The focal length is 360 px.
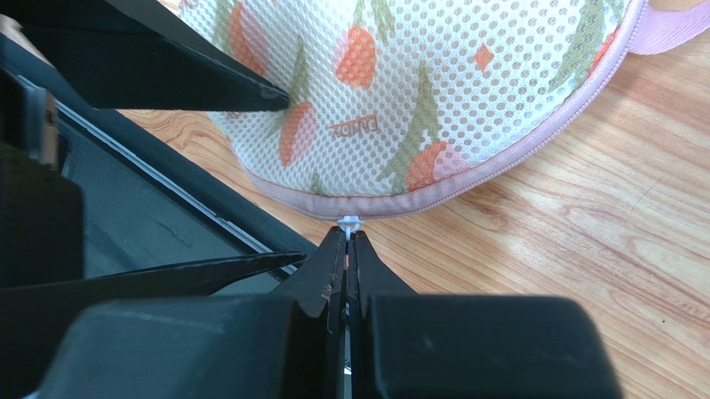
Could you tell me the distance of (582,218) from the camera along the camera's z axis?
14.1cm

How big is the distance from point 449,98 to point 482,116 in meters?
0.012

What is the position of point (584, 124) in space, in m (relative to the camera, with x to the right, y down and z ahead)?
(0.092, -0.029, 0.139)

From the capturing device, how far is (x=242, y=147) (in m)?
0.165

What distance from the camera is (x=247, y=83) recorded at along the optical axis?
0.137m

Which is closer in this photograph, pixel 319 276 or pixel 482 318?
pixel 482 318

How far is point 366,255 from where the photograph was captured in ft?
0.373

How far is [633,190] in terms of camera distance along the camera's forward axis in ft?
0.441

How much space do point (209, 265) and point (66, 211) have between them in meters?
0.053

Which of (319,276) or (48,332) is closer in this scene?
(48,332)

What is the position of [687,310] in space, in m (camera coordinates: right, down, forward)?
(0.124, 0.041, 0.131)

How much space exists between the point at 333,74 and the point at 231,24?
2.10 inches

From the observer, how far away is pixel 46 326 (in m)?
0.068

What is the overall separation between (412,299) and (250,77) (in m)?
0.124

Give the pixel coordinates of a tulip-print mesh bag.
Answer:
[417,83]

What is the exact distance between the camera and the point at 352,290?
3.50 inches

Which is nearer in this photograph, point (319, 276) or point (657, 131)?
point (319, 276)

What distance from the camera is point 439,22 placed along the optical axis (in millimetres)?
115
